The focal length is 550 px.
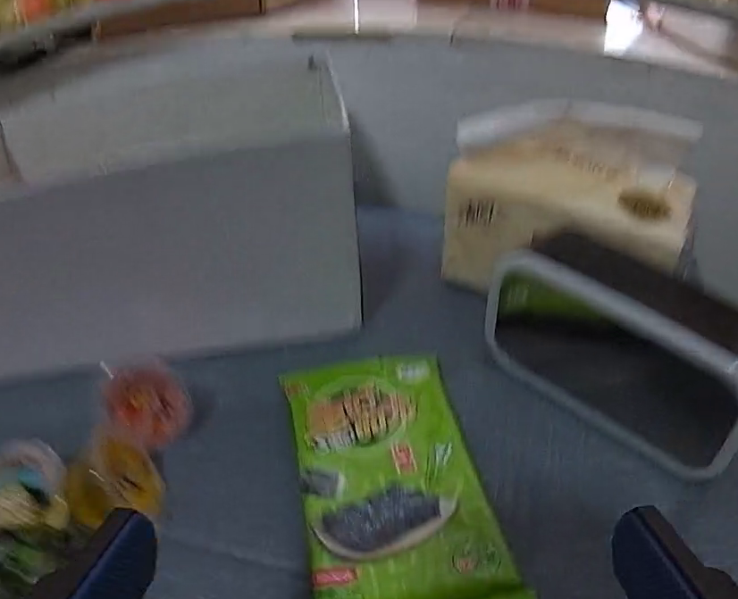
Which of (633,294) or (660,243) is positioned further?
(660,243)

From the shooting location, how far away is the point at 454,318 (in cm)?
31.3

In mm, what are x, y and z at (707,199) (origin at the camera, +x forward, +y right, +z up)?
(415, 296, 96)

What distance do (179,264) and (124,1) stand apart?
13.31 inches

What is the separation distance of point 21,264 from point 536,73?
391 mm

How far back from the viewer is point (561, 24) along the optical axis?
465 mm

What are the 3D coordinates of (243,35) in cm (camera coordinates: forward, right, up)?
(45.6, -11.5, 24.5)

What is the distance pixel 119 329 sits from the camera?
0.278 meters

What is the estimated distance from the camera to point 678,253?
237 millimetres

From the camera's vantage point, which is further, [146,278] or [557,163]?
[557,163]

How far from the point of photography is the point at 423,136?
0.467 meters

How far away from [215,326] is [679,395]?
0.754 feet

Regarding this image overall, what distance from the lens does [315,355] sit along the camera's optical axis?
293 millimetres

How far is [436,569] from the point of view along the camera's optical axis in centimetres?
17.4

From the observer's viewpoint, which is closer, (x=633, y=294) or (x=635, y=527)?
(x=635, y=527)

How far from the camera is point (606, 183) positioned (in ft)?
0.892

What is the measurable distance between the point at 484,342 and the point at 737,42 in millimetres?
385

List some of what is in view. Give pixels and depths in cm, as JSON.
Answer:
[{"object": "grey-rimmed black tray", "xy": [636, 353], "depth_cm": 21.0}, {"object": "green seaweed packet", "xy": [389, 498], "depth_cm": 20.0}, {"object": "tissue box", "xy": [568, 203], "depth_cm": 26.4}]
